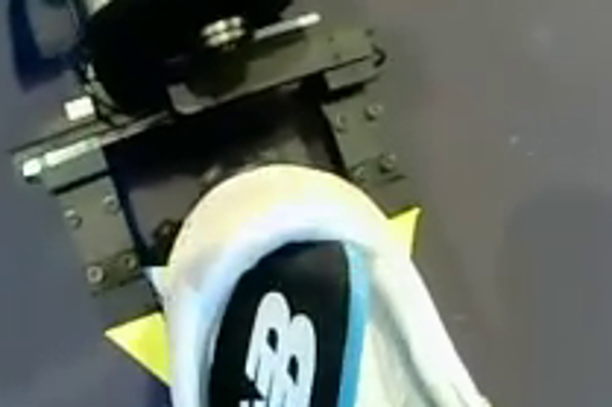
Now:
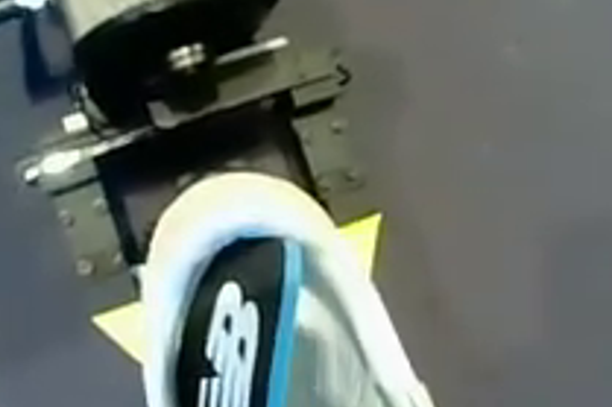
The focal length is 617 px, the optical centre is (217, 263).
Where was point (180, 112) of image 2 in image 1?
[203, 96]
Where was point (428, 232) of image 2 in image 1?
[456, 224]
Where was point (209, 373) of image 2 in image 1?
[251, 395]
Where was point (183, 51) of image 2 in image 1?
[219, 25]
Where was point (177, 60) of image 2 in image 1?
[212, 35]
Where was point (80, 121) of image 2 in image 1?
[86, 107]
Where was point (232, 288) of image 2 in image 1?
[276, 299]
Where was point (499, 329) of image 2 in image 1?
[530, 327]
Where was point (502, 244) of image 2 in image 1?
[531, 238]
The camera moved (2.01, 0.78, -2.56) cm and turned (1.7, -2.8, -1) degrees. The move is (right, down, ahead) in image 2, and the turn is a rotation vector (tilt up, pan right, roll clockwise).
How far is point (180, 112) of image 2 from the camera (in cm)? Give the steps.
Same point in image 1: (203, 96)
Lens distortion: small
Without the rotation = (203, 96) rotated by (-1.7, 2.8, 1) degrees = (236, 116)
Shift in x = 236 − 180 = 56 px
Pixels from centre = 236 − 217 = 19 px
Depth = (focal length × move right − pixels from centre × move ahead) / shift = (617 × 2.01 − 19 × (-2.56)) / 56 = (1240.17 − (-48.64)) / 56 = 1288.81 / 56 = 23.0 cm
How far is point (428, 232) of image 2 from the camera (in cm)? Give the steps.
Same point in image 1: (456, 224)
Lens distortion: too large to triangulate
Depth by eye ≈ 28.4 cm
